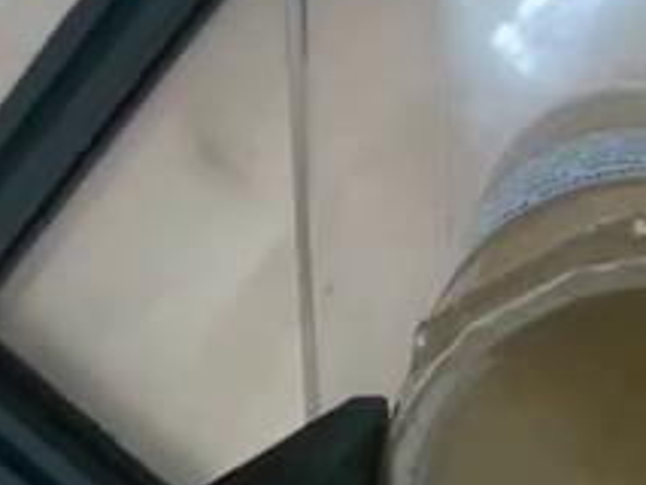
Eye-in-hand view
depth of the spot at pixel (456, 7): 24.8 centimeters
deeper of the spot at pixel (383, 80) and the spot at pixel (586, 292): the spot at pixel (383, 80)
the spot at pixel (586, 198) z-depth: 11.0 centimeters
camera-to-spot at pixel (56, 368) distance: 30.0 centimeters
